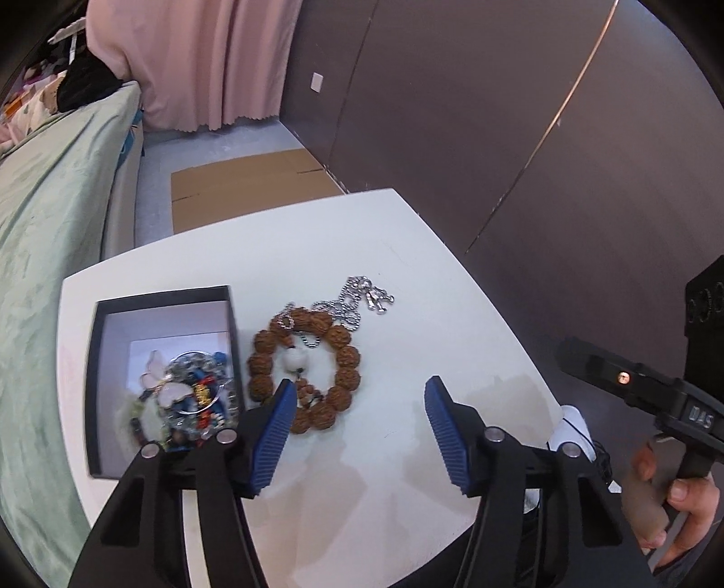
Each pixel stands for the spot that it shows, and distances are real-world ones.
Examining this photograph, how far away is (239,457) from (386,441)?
14.6 centimetres

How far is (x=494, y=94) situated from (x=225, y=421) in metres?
0.752

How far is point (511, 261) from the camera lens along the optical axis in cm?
59.7

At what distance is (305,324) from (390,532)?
0.173m

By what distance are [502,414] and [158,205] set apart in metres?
1.224

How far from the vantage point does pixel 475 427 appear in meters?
0.078

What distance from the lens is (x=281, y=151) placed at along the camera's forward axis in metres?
1.193

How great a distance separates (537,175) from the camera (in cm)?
45.8

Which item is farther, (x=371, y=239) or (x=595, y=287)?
(x=595, y=287)

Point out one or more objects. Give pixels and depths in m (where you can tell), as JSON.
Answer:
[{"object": "silver ball chain", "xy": [358, 301]}, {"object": "green sheet", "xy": [50, 216]}, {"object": "black box", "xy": [106, 384]}, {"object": "brown bead bracelet", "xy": [307, 364]}, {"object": "white table", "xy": [406, 271], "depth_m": 0.289}]

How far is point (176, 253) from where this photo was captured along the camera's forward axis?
0.229m

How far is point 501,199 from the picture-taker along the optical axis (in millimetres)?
561

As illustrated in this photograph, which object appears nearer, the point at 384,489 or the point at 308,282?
the point at 384,489

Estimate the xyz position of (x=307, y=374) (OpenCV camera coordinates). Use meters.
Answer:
(-0.041, 0.049, 0.205)

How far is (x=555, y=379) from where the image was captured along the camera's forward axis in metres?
0.565

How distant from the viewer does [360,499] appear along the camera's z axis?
162 millimetres

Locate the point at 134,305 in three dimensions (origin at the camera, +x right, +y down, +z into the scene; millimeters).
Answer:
(-154, -3, 142)

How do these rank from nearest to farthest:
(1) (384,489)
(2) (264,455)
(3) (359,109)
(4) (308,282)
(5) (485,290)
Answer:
(2) (264,455), (1) (384,489), (4) (308,282), (5) (485,290), (3) (359,109)
